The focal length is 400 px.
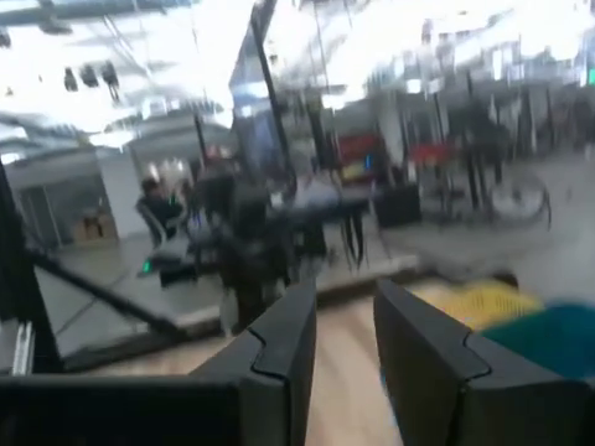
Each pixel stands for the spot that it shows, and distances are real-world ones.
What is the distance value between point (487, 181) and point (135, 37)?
14.086 feet

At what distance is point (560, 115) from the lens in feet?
15.530

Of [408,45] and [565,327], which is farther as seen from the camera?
[408,45]

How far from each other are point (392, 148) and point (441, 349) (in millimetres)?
4900

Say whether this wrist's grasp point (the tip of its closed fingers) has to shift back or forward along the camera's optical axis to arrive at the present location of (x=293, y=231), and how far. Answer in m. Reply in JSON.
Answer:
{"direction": "forward", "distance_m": 0.549}

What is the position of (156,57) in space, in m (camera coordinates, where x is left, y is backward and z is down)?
(1.514, -4.381, -1.779)

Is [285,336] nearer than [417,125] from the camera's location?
Yes

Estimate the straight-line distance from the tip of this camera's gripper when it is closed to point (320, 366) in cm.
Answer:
48.9

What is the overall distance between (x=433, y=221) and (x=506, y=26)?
7.838 ft

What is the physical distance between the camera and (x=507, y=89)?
185.00 inches

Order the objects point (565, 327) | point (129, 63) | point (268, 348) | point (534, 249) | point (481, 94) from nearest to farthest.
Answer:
point (268, 348), point (565, 327), point (534, 249), point (129, 63), point (481, 94)

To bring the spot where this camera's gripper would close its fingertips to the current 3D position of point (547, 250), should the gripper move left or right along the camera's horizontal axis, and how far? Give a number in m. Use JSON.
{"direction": "right", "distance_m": 2.119}

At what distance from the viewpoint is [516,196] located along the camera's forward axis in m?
4.385

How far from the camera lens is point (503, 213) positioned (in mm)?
4384

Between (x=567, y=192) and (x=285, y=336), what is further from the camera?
(x=567, y=192)

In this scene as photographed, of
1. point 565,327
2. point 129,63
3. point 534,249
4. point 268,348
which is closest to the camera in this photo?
point 268,348

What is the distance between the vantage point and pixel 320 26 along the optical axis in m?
4.505

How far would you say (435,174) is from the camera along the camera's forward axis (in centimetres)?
482.5

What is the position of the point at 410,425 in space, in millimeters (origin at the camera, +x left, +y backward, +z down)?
(-23, -79, 40)

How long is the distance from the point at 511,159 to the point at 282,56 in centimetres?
298.8

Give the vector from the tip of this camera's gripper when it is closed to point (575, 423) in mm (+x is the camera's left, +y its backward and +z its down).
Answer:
(-13, 71, 0)

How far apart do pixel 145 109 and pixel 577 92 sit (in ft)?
16.429

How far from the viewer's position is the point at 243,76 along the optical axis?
4.365m

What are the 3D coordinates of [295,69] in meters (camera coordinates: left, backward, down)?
(0.020, -4.556, -1.721)

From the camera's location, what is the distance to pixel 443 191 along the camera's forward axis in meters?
4.871

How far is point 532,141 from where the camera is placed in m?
4.792

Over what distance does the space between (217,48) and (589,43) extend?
4.267 meters
